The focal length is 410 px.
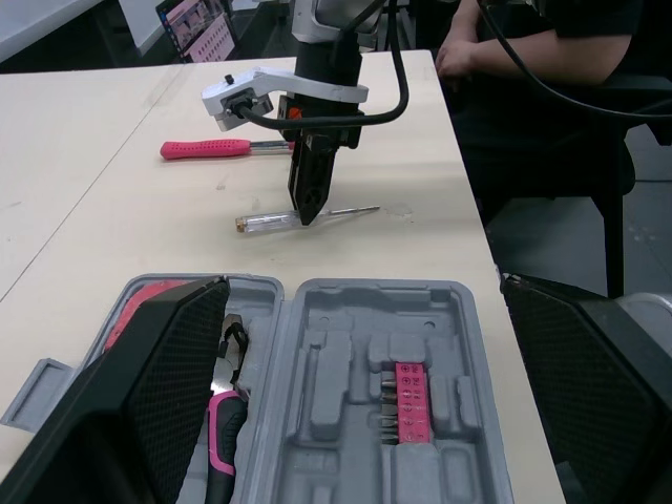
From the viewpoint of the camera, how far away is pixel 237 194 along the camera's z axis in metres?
0.40

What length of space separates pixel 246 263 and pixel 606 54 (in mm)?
688

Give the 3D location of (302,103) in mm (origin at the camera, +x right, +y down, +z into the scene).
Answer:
(-24, -99, 283)

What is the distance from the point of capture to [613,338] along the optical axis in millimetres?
64

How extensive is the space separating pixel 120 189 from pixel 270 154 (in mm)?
159

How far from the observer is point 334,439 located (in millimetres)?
217

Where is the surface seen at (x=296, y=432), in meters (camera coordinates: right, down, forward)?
(-0.022, 0.097, 0.218)

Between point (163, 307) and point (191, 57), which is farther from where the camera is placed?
point (191, 57)

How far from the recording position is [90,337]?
0.966ft

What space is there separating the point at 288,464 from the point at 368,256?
0.16m

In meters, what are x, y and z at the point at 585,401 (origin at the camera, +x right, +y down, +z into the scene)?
(0.042, 0.026, 0.069)

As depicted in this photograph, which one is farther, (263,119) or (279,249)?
(279,249)

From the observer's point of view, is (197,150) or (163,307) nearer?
(163,307)

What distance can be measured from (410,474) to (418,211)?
212 mm

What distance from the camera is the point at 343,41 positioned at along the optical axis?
26.6 centimetres

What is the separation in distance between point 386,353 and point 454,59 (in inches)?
30.72

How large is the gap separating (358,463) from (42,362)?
0.19m

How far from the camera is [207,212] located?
382 millimetres

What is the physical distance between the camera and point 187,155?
45.1cm

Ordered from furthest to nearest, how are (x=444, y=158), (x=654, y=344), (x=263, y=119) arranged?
(x=444, y=158), (x=263, y=119), (x=654, y=344)

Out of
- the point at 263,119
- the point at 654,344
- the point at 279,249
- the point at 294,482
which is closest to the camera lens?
the point at 654,344

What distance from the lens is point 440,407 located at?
22.0cm

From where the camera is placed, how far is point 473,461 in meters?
0.21
